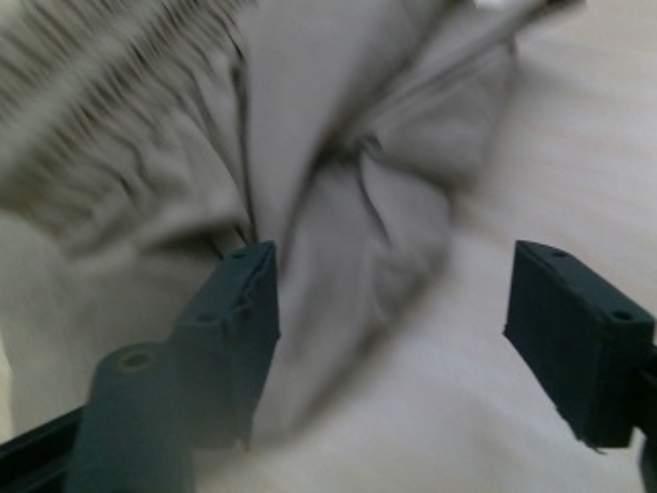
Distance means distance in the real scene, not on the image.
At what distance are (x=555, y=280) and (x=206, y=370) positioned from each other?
0.207 feet

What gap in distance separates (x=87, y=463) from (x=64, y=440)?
0.019 m

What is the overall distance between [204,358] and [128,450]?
0.020m

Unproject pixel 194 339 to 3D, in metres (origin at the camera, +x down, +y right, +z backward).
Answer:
(0.015, -0.021, -0.071)

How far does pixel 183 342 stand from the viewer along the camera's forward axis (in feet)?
0.232

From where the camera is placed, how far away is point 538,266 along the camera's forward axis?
0.281 feet

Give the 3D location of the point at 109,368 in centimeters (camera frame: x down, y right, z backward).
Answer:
(1.7, -3.1, -6.6)

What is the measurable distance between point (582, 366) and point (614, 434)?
0.012 m

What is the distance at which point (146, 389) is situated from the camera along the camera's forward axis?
62 millimetres

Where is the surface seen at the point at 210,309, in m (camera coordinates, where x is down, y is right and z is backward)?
(0.010, -0.019, -0.075)

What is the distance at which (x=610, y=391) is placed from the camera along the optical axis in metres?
0.068

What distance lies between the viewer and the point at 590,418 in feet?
0.230

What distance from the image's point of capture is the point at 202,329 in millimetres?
70

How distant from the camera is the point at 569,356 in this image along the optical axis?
7.5 centimetres

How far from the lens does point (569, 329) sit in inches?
2.97

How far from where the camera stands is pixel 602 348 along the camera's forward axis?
0.066 metres
